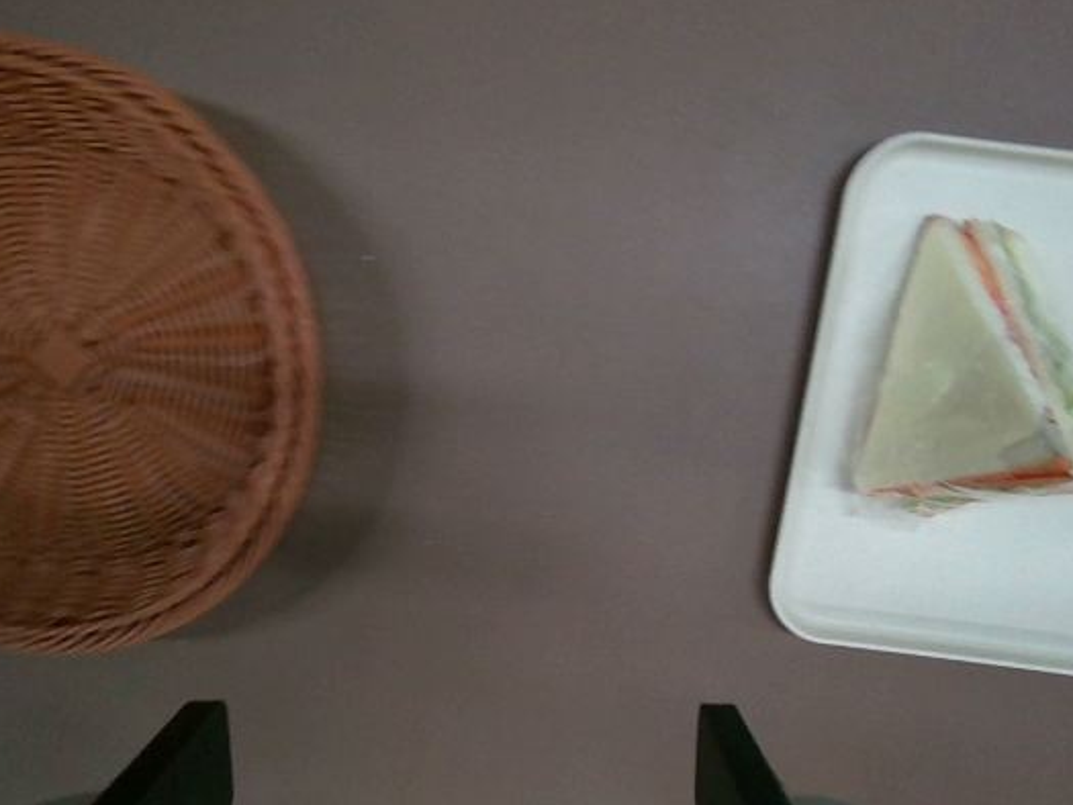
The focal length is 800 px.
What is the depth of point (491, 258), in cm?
40.7
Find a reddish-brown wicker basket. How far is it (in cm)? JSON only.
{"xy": [99, 366], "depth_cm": 41.1}
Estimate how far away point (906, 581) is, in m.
0.43
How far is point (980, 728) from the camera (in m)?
0.45
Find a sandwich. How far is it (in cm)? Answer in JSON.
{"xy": [984, 411], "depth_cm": 33.9}
